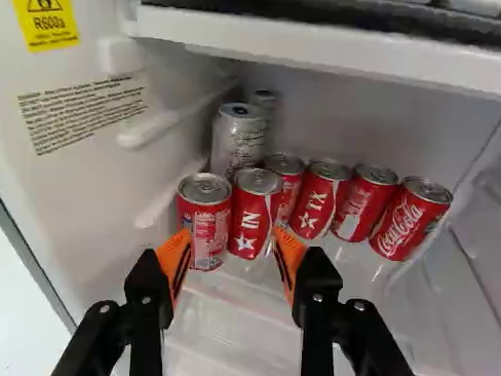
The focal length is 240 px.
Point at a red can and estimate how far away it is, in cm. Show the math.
Location: (421, 202)
Edge pixels: (387, 257), (433, 183)
Apparent span = √((433 - 387)² + (257 - 183)²) = 87 px
Real span ≈ 10.7 cm
Depth = focal length × real span / apparent span = 240 × 10.7 / 87 = 29.5 cm
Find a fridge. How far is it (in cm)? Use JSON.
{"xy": [76, 64], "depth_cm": 13.2}
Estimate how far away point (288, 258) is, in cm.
15.7
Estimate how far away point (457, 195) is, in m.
0.375
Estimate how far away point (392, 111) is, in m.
0.354
